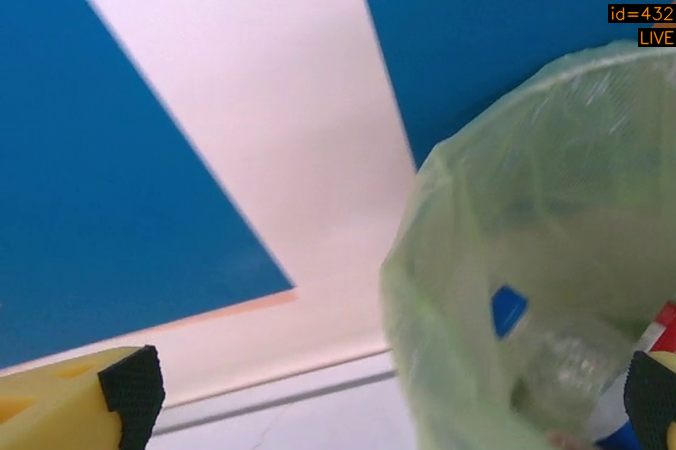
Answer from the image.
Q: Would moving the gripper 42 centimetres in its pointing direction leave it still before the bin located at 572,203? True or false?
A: false
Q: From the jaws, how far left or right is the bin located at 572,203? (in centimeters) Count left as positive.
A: -12.0
